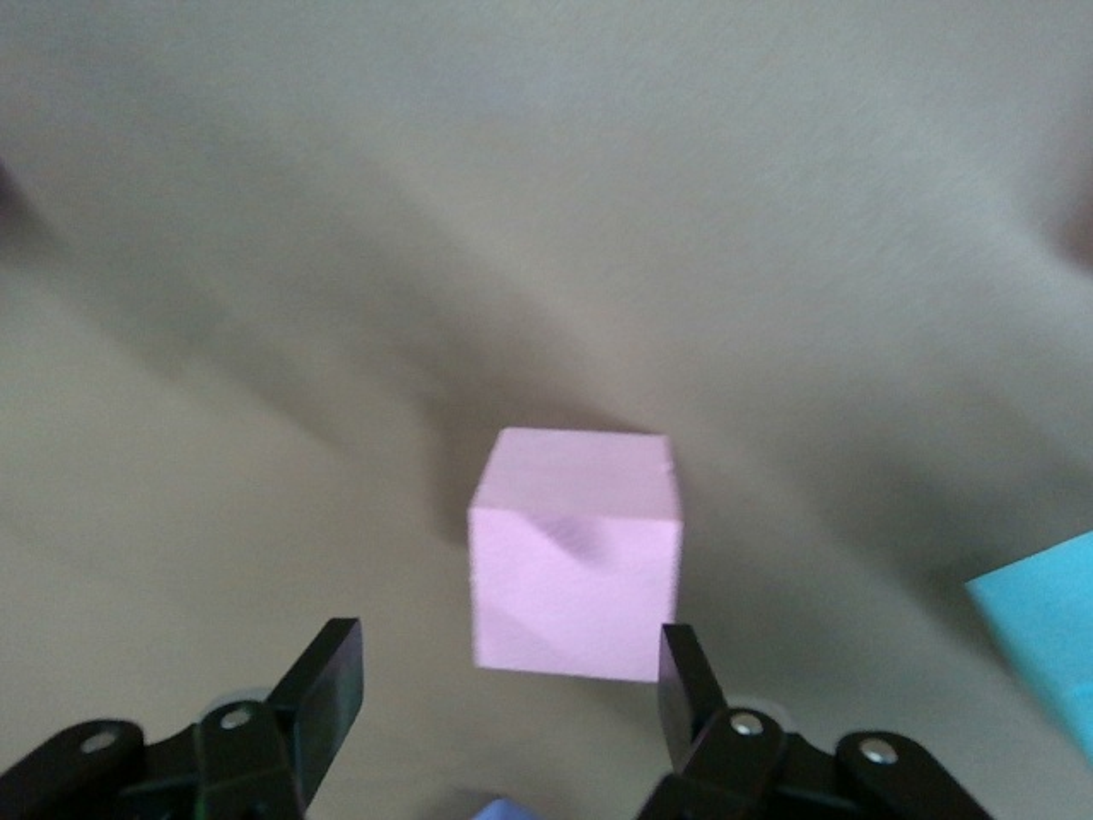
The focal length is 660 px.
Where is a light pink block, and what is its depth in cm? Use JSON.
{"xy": [574, 511], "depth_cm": 18.9}
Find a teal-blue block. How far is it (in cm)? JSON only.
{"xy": [1034, 602], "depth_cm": 23.0}
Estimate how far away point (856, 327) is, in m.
0.218
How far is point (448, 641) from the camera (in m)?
0.288
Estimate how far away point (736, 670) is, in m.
0.278
